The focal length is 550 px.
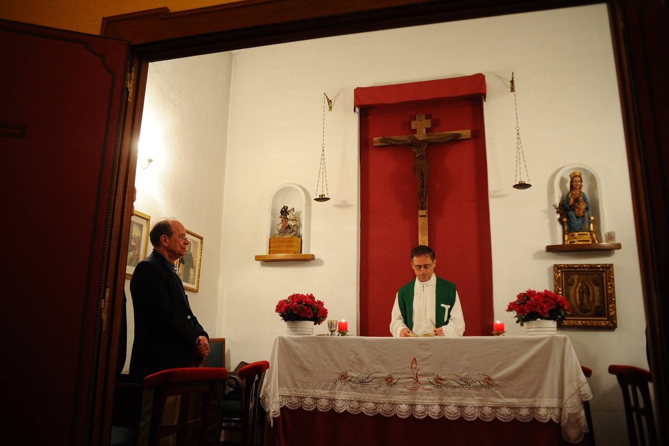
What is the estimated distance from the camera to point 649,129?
2057 millimetres

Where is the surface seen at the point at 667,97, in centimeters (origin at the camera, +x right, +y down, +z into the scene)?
(124, -46, 203)

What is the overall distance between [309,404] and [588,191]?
4.19m

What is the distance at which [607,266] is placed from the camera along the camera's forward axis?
588 cm

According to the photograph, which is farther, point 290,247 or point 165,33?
point 290,247

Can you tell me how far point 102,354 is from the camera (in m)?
2.40

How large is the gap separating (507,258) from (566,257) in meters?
0.63

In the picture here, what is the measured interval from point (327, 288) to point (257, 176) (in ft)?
6.00

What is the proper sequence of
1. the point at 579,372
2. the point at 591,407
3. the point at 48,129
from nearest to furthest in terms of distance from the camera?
the point at 48,129, the point at 579,372, the point at 591,407

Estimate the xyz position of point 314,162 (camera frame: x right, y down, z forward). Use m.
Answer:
(-0.26, -0.80, 7.18)

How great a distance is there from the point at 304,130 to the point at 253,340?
281cm

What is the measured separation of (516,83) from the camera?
6.74m

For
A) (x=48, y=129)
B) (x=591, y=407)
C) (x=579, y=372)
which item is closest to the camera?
(x=48, y=129)

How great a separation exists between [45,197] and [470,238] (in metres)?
5.03

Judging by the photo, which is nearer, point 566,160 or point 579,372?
point 579,372

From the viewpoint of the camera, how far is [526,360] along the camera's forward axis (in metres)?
3.67

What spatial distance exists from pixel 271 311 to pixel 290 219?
119 centimetres

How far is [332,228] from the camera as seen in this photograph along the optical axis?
6.91m

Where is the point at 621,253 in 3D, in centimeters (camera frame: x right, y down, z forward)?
(312, 34, 593)

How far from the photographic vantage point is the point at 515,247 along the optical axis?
6.31 m

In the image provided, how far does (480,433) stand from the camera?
361 cm

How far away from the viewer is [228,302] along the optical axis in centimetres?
707

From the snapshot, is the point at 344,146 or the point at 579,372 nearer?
the point at 579,372
